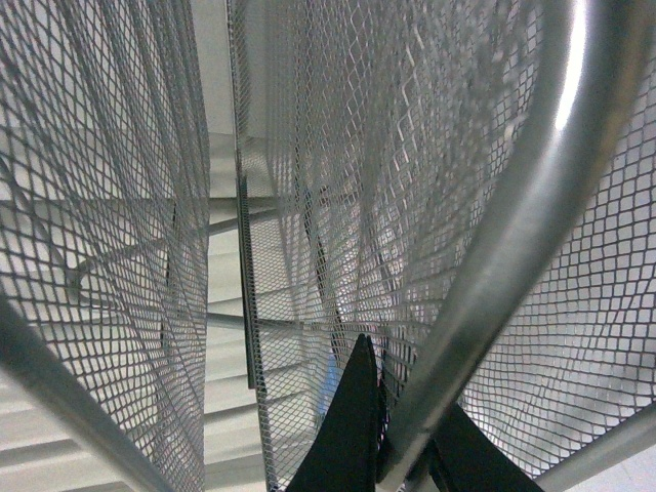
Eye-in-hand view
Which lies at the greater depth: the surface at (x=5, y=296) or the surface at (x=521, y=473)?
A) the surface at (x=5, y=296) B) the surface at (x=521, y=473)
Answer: A
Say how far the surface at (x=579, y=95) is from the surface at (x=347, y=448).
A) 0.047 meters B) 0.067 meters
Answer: B
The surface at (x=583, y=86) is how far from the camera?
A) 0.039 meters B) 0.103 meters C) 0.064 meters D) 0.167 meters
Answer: C
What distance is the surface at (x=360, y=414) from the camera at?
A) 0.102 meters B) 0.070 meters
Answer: B
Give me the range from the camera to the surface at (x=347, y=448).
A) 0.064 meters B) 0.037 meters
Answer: A
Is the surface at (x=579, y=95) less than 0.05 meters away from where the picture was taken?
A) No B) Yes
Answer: A
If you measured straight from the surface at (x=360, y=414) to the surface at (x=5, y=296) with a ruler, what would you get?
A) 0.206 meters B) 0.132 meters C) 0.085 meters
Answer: C
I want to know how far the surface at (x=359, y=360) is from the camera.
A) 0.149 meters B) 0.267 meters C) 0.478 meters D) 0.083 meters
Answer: D
